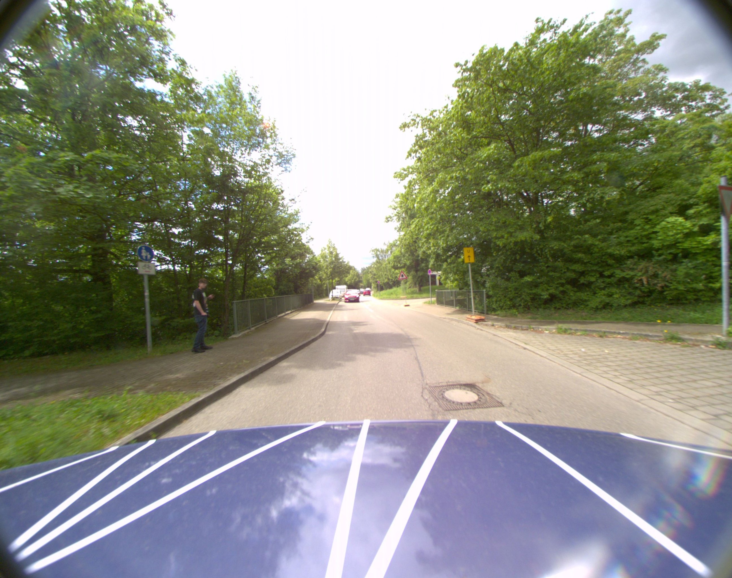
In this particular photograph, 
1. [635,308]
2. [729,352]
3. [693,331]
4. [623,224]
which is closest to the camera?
[729,352]

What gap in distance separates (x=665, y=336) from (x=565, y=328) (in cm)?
198

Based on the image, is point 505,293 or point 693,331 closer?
point 693,331

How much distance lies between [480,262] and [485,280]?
1818 mm

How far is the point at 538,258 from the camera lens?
31.1ft

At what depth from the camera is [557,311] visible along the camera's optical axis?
9.98m

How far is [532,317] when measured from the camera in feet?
32.8

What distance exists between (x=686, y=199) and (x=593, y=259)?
2796 mm

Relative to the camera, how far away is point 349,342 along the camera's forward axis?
808 centimetres

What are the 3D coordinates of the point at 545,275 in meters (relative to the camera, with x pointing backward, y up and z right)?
(-9.92, 0.61, 6.86)

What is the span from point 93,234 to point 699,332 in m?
15.5

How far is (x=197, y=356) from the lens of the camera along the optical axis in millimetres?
6253

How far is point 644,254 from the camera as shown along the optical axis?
28.2ft

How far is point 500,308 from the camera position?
37.4ft

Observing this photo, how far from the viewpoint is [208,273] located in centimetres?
1237

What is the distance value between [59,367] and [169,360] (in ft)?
8.28

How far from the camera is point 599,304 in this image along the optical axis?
8793 mm

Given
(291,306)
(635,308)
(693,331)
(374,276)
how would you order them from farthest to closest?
(374,276)
(291,306)
(635,308)
(693,331)

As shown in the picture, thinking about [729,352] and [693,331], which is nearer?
[729,352]

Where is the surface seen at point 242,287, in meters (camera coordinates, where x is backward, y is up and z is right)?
(-11.83, 0.20, -5.74)

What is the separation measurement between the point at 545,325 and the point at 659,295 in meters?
3.44

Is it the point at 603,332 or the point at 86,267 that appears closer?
the point at 603,332

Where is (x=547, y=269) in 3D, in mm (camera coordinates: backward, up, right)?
(-10075, 885, 7050)
